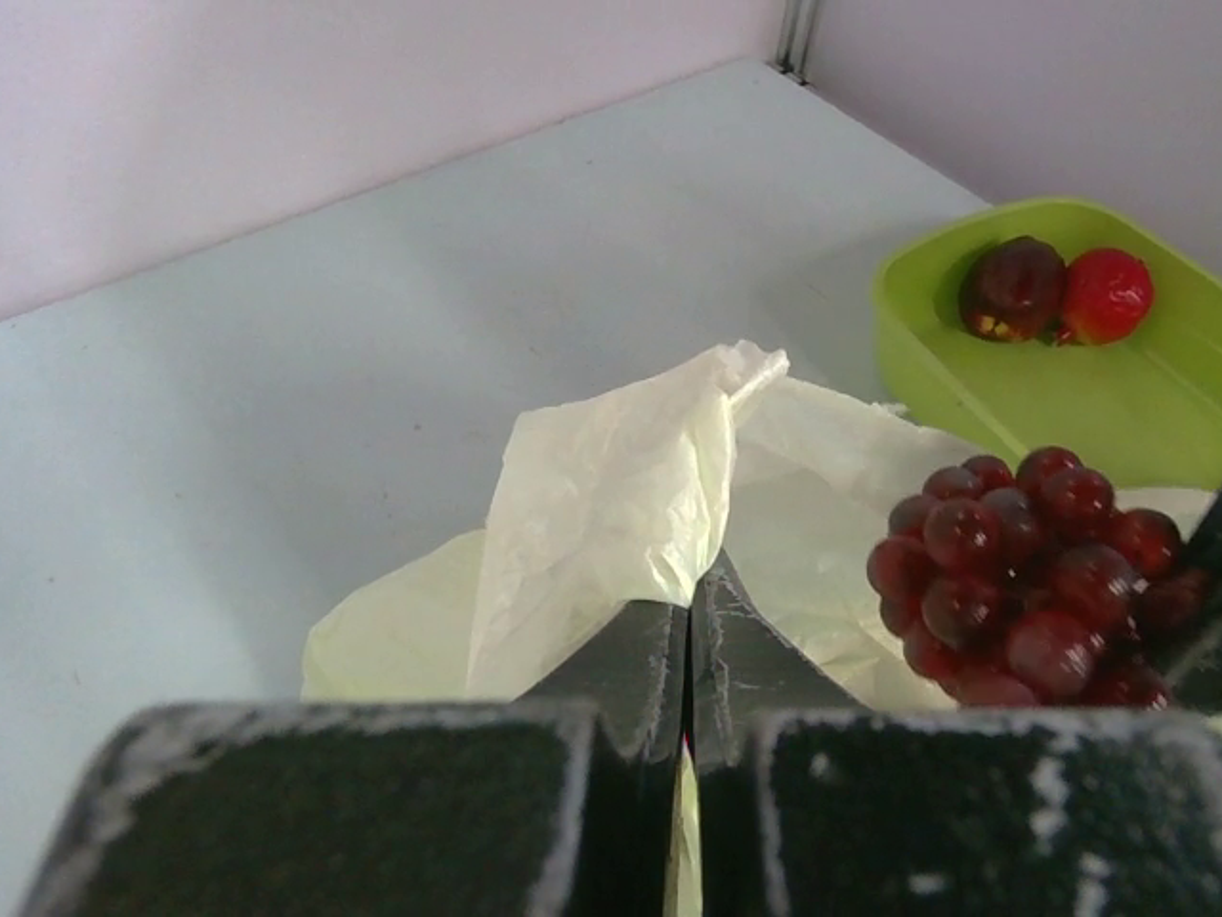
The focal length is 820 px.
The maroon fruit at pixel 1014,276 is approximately 3.0 inches in width.
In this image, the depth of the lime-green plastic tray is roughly 25.5 inches.
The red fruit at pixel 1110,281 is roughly 2.6 inches across.
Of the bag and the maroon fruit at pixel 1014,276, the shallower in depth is the bag.
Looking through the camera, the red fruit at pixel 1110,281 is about 25.1 inches away.
